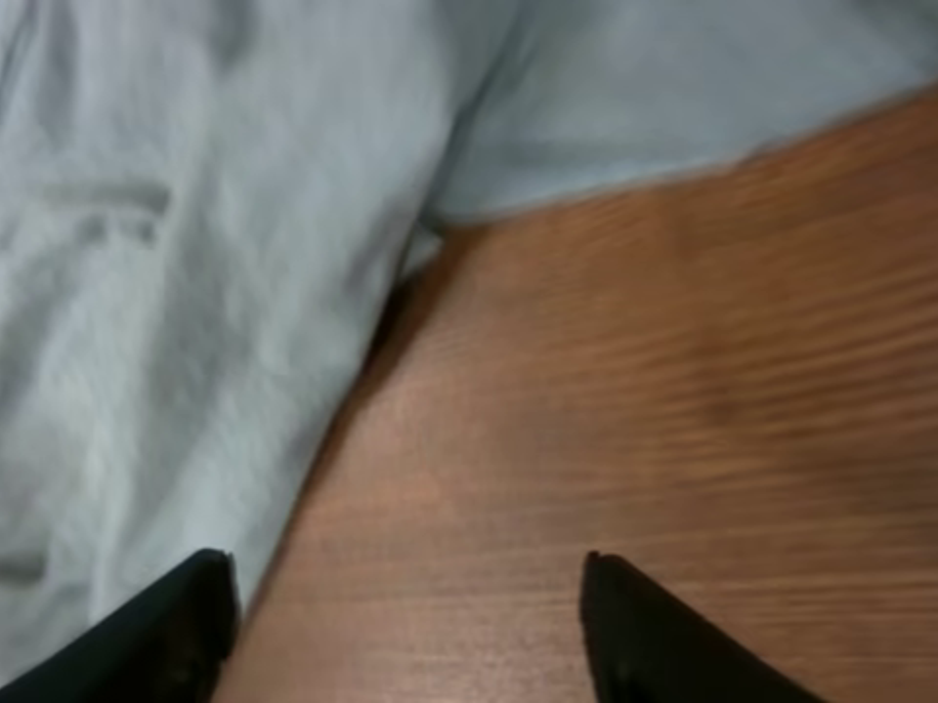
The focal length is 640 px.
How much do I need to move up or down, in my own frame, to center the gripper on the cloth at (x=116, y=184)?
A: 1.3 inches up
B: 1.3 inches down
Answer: A
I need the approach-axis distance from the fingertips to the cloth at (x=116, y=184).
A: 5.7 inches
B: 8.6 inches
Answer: A
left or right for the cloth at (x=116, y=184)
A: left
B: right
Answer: A
